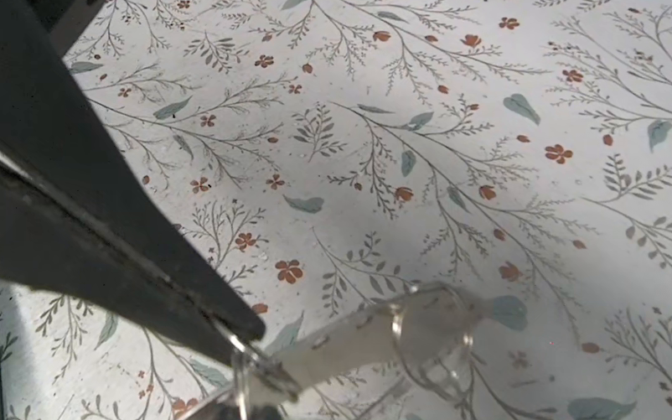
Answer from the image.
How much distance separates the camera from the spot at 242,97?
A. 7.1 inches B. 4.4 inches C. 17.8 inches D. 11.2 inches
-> C
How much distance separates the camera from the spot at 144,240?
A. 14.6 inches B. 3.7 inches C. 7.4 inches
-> B
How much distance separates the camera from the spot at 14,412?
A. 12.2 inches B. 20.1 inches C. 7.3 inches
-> A
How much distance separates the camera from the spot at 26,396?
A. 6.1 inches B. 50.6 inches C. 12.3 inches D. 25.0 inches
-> C
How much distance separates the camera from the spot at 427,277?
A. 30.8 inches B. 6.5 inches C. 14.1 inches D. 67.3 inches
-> C
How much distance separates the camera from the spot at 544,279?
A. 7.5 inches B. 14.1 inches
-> B
